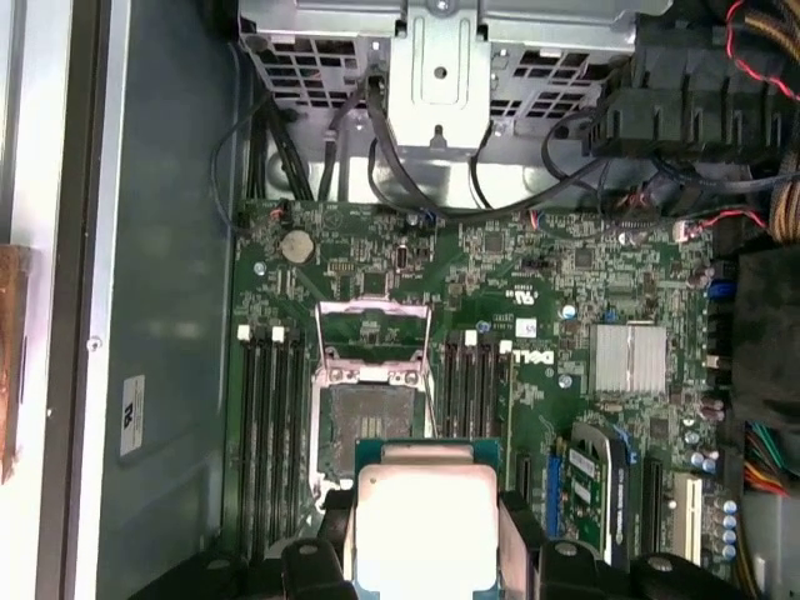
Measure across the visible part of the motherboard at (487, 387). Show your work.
True span: about 29.9 cm
Opposite edges: (229, 377), (702, 397)
Apparent span = sqrt((702 - 229)^2 + (397 - 377)^2) = 473 px
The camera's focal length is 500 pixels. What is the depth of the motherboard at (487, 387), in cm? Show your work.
Distance from the camera = focal length * true span / apparent span = 500 * 29.9 / 473 = 31.6 cm
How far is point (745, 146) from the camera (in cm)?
24.8
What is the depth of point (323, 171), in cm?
33.0
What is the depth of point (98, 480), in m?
0.159
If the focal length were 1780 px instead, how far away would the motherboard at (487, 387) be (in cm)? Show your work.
Distance from the camera = focal length * true span / apparent span = 1780 * 29.9 / 473 = 112.5 cm
